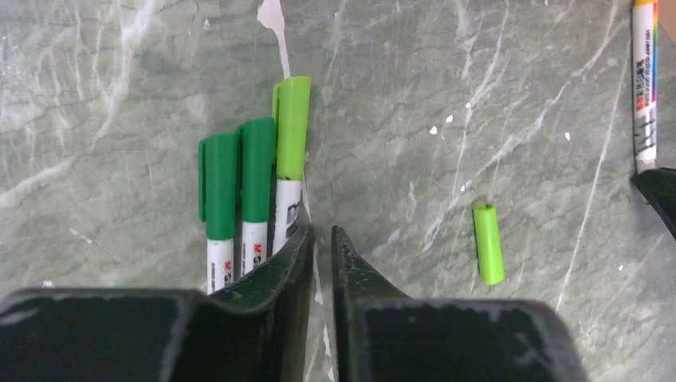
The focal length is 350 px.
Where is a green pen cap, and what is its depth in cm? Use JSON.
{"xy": [491, 270], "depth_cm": 18.3}
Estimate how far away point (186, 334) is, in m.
0.032
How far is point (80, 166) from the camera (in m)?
0.124
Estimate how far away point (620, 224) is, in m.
0.228
